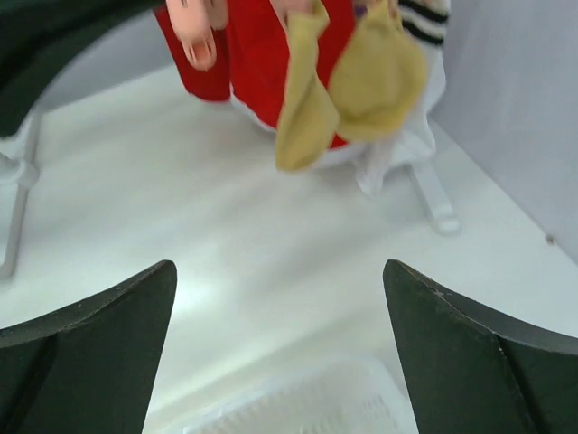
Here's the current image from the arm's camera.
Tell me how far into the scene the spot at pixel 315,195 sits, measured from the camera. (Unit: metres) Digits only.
0.518
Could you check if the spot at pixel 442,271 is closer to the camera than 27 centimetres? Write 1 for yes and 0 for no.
0
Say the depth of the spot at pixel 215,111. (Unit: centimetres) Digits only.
61.8
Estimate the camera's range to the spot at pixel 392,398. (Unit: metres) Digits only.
0.292
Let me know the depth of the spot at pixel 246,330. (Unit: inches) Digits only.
16.9
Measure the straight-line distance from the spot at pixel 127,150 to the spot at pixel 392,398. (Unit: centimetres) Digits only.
53.3
